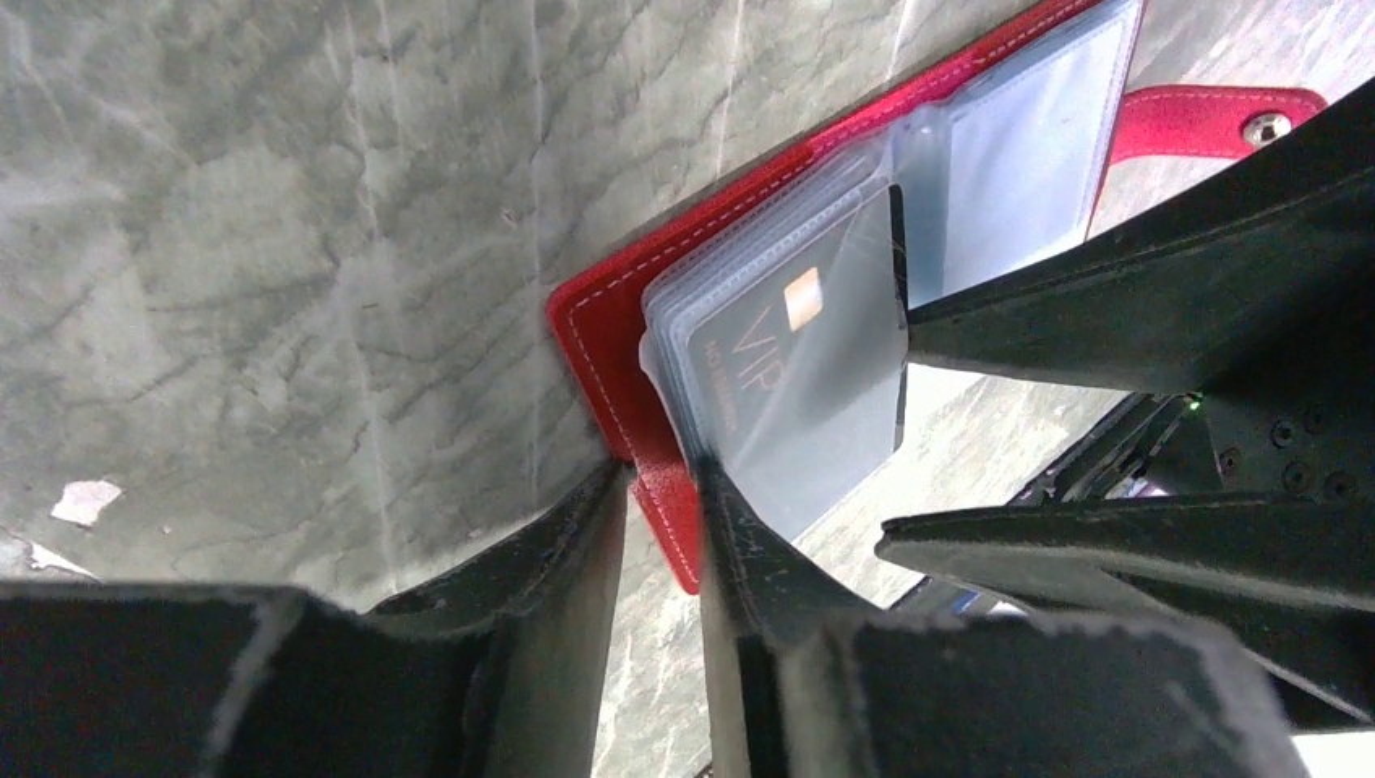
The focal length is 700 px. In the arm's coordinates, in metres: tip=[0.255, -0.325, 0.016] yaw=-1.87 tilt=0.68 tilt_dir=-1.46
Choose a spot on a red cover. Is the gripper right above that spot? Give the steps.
Red cover: at (594, 303)
Going straight down, the gripper lands at: (650, 469)
Offset right in the image ≈ -0.010 m
Offset up in the image ≈ 0.043 m
Image right, in the arm's axes = (cos(yaw), sin(yaw)) = (cos(-1.87), sin(-1.87)) = (-0.295, -0.956)
Image up, in the arm's axes = (-sin(yaw), cos(yaw)) = (0.956, -0.295)
Move = offset right × image right + offset up × image up = -0.010 × (-0.295, -0.956) + 0.043 × (0.956, -0.295) = (0.044, -0.003) m
Goal = tip + move = (0.255, -0.325) + (0.044, -0.003) = (0.299, -0.328) m
Length of the move = √(0.044² + (-0.003)²) = 0.044 m
Lined up (within 0.02 m)? 0.044 ≥ 0.02, so no
